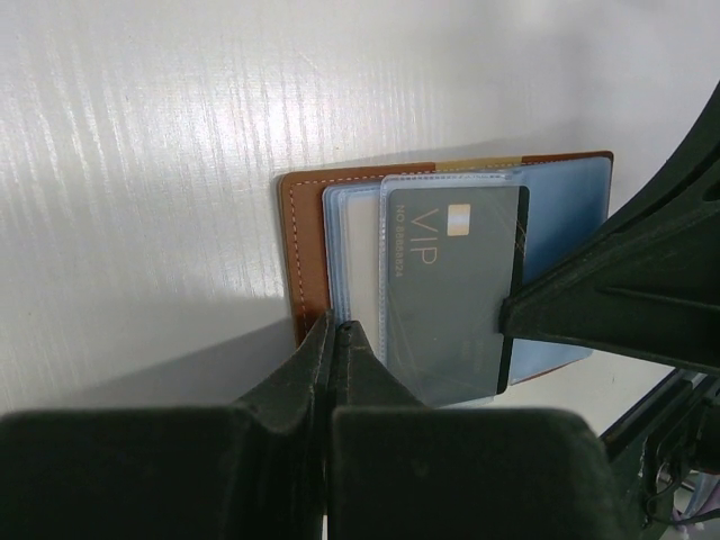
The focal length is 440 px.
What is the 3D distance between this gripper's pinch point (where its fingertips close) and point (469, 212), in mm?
62

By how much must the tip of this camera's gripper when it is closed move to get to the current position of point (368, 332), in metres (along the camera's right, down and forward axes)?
(0.008, 0.001, 0.006)

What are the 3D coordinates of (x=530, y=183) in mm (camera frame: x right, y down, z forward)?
(64, -35, 167)

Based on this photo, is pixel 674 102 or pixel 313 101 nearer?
pixel 313 101

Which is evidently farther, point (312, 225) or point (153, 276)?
point (312, 225)

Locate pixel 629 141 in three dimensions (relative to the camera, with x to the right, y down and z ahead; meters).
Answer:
(0.173, -0.087, 0.283)

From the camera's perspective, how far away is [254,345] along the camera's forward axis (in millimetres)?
140

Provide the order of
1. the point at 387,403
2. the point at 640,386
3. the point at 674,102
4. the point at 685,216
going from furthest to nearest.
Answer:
the point at 640,386
the point at 674,102
the point at 685,216
the point at 387,403

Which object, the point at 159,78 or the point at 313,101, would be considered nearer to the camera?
the point at 159,78

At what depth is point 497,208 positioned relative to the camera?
162 mm

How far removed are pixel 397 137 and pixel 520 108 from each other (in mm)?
81

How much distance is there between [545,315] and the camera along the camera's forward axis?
0.540 ft

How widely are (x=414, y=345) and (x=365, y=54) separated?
0.345 ft

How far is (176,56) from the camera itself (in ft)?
0.383

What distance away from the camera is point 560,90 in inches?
9.00

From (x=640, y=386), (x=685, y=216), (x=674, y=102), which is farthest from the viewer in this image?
(x=640, y=386)

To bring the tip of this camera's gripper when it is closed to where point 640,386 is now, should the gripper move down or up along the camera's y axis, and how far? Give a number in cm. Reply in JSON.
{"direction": "down", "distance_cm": 6.9}

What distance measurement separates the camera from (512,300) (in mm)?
168

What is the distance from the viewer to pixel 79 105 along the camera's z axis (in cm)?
10.5

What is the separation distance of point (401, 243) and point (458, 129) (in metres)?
0.067

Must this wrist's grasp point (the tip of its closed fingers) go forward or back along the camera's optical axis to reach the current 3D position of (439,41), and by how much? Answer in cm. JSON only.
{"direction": "forward", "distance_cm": 2.4}

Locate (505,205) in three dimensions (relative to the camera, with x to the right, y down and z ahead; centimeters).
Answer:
(5.3, -2.6, 16.3)

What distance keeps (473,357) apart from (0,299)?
150 millimetres

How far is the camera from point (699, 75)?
34.4 cm

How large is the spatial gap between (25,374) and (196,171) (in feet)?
0.216

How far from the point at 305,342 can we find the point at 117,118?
0.074 metres

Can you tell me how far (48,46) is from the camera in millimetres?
100
